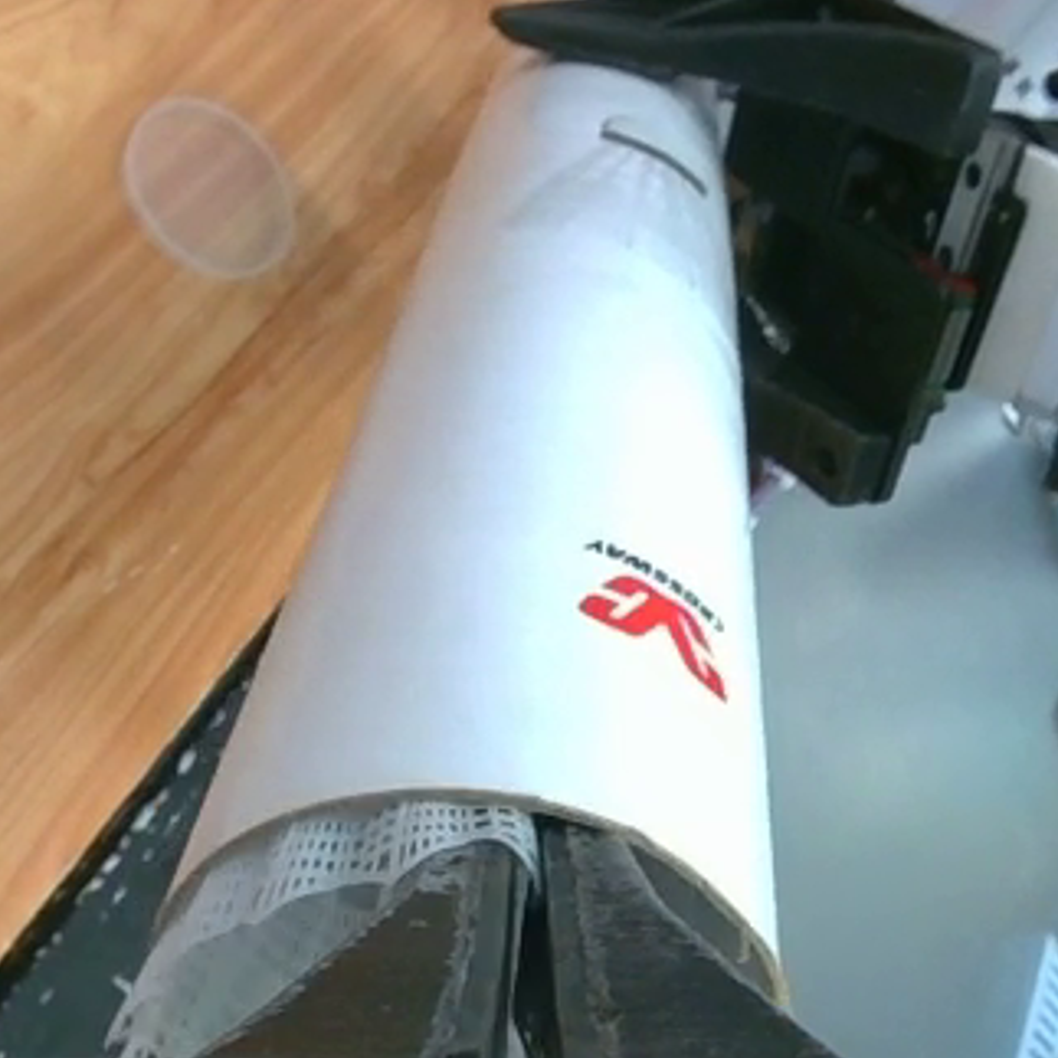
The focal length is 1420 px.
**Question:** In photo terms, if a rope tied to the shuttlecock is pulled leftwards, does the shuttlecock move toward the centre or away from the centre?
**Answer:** Away from the centre.

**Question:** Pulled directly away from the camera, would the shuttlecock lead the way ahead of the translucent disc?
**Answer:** No.

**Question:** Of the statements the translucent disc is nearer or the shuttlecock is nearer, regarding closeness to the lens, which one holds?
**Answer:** The shuttlecock is nearer.

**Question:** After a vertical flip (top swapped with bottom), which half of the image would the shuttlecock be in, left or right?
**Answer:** Left.

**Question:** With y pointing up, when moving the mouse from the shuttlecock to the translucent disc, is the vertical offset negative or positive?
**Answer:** Positive.

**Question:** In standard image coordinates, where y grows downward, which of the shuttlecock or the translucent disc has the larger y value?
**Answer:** The shuttlecock.

